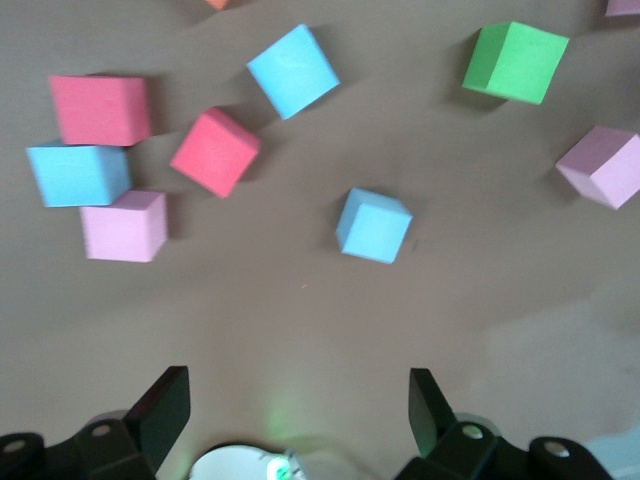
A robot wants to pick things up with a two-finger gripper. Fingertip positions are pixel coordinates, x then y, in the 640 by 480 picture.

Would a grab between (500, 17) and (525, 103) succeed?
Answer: Yes

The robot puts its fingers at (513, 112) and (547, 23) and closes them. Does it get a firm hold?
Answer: Yes

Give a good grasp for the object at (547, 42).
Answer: [[471, 91], [547, 29]]

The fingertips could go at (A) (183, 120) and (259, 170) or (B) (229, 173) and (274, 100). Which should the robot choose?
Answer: A

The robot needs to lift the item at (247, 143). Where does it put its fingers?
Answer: [[183, 126], [252, 173]]

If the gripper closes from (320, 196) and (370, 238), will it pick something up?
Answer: No

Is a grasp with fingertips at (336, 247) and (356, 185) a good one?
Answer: Yes

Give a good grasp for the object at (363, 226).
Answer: [[339, 251], [370, 184]]

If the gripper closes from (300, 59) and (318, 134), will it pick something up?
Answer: No

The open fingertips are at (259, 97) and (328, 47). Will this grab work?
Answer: Yes

